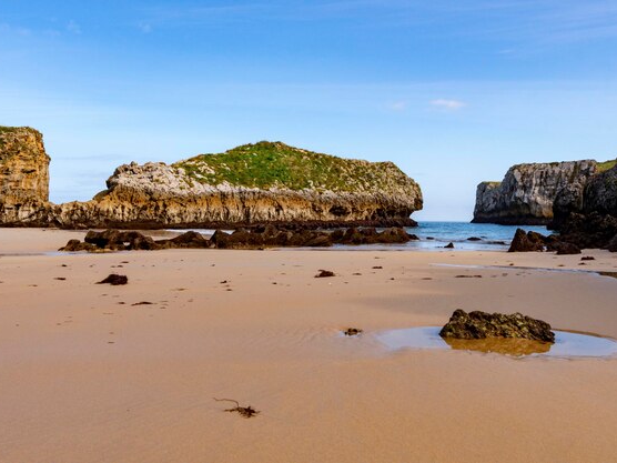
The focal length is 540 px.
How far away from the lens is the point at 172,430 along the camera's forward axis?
3.35m

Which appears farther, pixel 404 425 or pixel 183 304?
pixel 183 304

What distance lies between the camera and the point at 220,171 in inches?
2991

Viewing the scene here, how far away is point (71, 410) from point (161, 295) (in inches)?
234

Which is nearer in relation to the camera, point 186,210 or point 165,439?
point 165,439

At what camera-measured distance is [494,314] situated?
635 cm

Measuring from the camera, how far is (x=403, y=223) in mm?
79214

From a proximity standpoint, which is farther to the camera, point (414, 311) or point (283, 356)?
point (414, 311)

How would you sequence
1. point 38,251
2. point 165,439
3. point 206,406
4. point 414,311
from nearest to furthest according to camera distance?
point 165,439, point 206,406, point 414,311, point 38,251

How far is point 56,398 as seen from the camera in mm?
3921

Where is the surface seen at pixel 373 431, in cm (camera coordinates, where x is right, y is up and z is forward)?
(41, -125, 338)

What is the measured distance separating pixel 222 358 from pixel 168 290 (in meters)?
5.42

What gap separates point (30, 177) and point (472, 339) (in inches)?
2497

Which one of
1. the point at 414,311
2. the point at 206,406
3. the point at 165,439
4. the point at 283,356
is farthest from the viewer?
the point at 414,311

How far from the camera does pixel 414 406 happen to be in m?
3.83

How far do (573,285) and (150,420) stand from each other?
985 cm

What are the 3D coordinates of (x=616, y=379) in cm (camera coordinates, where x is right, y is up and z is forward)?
(255, -122, 452)

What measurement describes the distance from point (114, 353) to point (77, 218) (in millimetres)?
56512

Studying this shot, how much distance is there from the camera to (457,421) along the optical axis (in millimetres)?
3547

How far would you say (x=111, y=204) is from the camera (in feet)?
202

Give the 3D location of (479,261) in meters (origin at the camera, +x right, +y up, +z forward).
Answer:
(6.01, -1.05, 19.00)

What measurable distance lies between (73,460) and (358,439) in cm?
162

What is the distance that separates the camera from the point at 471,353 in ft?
17.9
